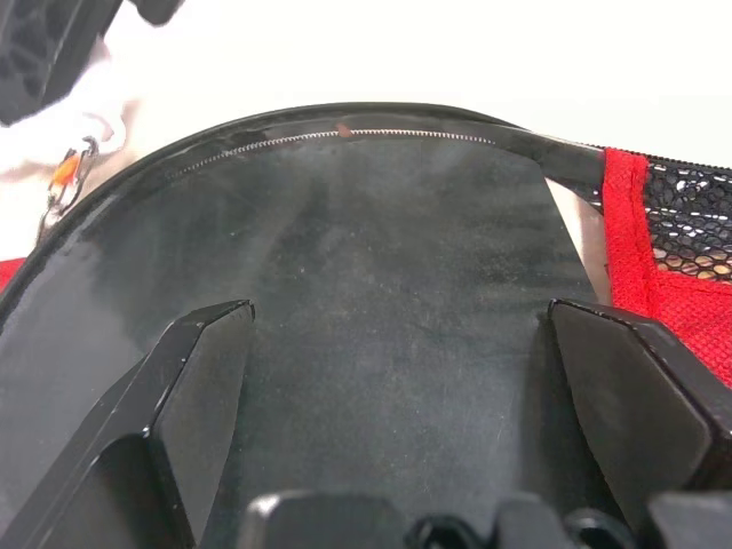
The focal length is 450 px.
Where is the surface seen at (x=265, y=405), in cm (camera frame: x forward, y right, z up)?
(10.0, -2.2, -2.8)

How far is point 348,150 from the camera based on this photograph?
0.500 feet

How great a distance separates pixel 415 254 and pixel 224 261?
0.177 feet

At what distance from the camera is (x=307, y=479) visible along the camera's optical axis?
9.0 cm

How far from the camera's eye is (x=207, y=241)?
13.4 cm

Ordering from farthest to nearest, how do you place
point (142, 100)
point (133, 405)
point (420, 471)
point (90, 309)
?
point (142, 100)
point (90, 309)
point (420, 471)
point (133, 405)

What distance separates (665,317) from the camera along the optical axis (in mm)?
102

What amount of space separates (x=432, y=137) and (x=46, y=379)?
5.12 inches

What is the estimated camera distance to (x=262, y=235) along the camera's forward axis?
134 mm

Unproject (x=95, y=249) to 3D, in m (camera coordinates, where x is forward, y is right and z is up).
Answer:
(0.132, -0.080, 0.008)

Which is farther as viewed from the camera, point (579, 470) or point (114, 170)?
point (114, 170)

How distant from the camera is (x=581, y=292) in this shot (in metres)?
0.112

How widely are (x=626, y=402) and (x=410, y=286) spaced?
0.189ft

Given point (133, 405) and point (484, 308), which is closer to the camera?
point (133, 405)

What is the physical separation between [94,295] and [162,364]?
0.233 feet

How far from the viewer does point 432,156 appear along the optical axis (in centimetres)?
14.8

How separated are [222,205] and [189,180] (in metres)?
0.017

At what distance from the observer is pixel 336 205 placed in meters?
0.139

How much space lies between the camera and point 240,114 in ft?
0.624

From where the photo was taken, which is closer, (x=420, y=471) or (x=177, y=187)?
(x=420, y=471)

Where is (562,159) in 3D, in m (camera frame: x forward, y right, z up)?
(0.134, 0.058, 0.035)

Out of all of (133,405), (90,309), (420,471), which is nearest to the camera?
(133,405)

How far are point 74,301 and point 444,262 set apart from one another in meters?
0.101
